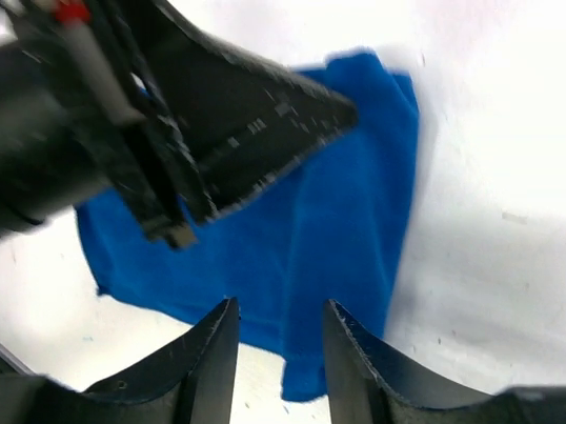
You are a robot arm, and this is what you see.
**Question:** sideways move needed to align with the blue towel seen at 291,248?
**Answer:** 6 millimeters to the right.

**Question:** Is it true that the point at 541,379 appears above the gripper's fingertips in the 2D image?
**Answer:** No.

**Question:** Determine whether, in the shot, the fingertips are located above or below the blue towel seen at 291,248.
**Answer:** Below.

